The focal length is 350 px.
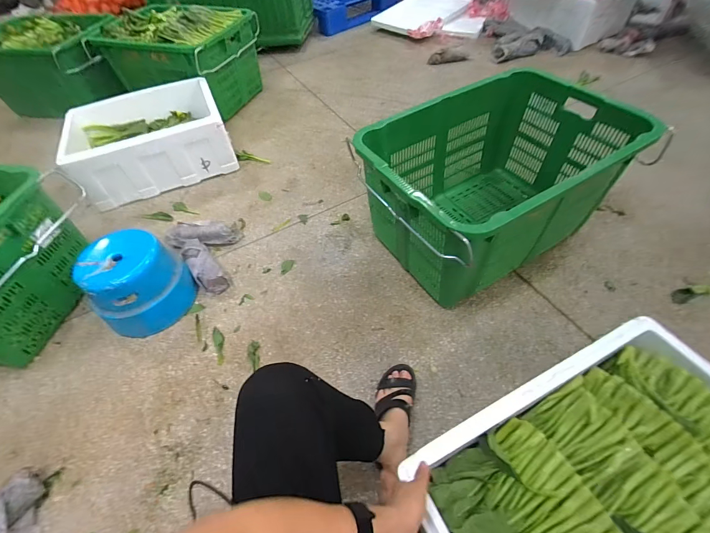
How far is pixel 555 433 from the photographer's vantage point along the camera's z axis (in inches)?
24.61

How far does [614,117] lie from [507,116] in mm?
316

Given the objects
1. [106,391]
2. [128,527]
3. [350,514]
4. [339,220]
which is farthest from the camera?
[339,220]

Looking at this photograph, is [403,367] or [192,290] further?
[192,290]

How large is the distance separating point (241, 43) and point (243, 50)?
0.034 m

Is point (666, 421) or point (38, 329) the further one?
point (38, 329)

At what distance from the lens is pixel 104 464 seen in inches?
31.66

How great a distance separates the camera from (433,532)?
50.6cm

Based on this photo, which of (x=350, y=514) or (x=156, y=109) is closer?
(x=350, y=514)

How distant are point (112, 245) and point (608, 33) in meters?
2.857

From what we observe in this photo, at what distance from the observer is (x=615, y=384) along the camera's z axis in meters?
0.648

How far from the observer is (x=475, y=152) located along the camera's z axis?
4.123 ft

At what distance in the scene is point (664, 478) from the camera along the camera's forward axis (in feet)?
1.684

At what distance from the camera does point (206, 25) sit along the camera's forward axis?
1598mm

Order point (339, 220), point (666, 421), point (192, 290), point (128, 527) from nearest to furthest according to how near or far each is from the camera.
point (666, 421) < point (128, 527) < point (192, 290) < point (339, 220)

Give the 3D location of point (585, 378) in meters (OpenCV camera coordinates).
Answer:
(0.433, 0.211, 0.652)

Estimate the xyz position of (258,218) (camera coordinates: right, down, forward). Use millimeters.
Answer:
(-364, -182, 1302)

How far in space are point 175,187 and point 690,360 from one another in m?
1.646

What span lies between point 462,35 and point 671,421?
95.24 inches

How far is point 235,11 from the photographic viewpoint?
5.427 feet

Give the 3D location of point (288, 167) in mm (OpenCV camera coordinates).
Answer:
(-286, -425, 1490)

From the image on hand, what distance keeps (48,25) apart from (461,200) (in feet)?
7.386

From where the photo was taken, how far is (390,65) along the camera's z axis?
205.9 cm
